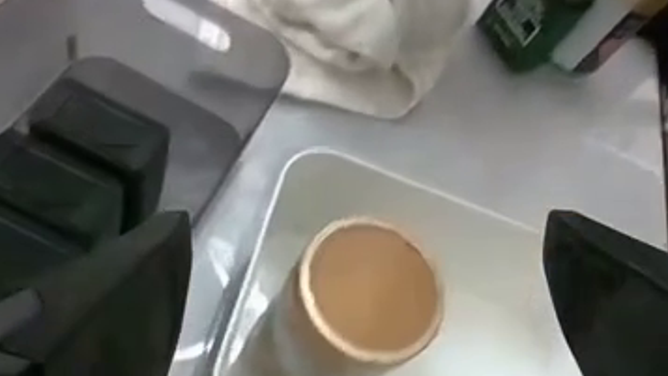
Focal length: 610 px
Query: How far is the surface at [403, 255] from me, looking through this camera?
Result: 9.8 inches
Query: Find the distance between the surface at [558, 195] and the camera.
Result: 17.5 inches
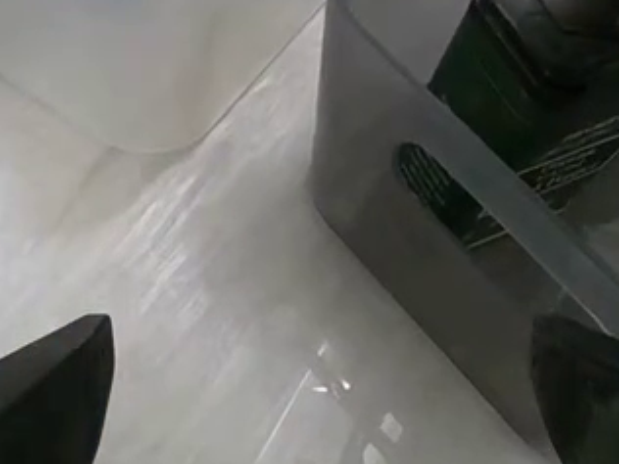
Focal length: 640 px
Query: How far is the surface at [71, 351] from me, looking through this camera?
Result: 3.4 inches
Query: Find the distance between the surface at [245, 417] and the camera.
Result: 6.6 inches
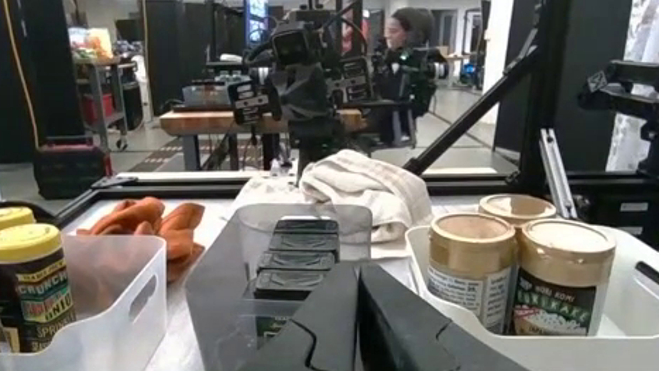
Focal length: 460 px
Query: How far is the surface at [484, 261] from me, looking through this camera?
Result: 12.7 inches
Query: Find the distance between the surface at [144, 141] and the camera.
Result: 193.5 inches
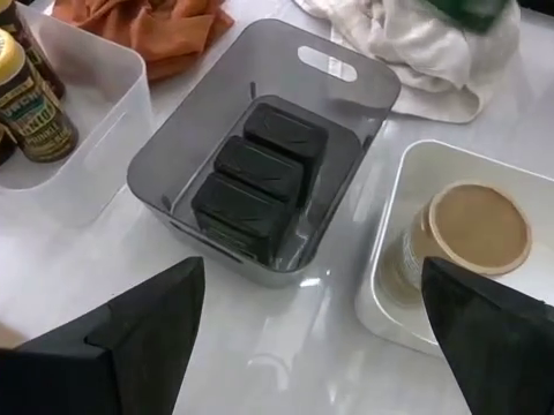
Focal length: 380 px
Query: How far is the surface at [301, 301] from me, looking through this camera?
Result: 11.7 inches
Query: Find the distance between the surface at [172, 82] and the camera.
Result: 15.3 inches
